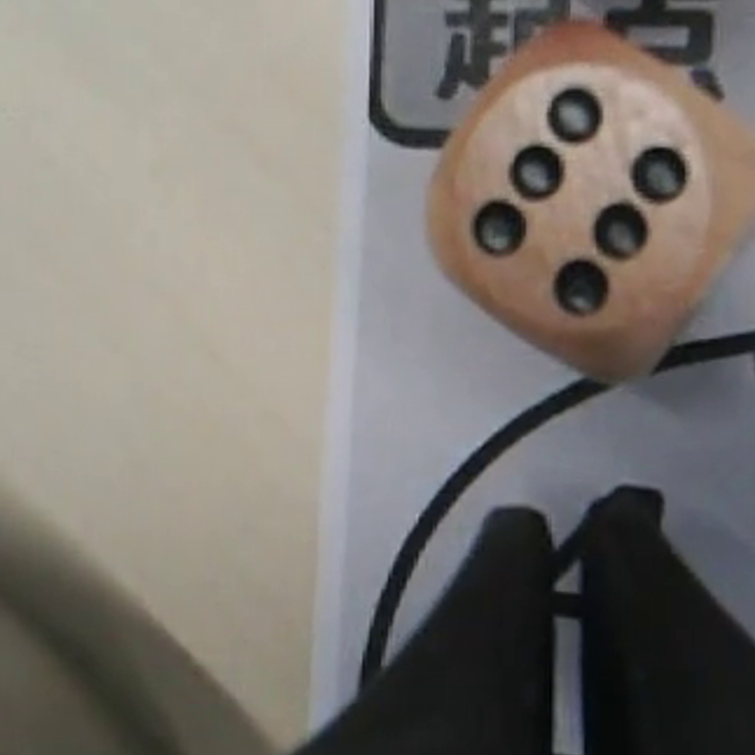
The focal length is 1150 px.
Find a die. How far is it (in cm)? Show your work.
Location: (597, 190)
Edges: (502, 324), (679, 68)
Size in the image = sqrt((679 - 502)^2 + (324 - 68)^2) = 311 px
Real size: about 3.0 cm
Depth = focal length * real size / size in the image = 1150 * 3.0 / 311 = 11.1 cm
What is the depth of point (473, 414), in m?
0.145
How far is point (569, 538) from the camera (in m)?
0.143
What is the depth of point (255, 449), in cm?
15.2
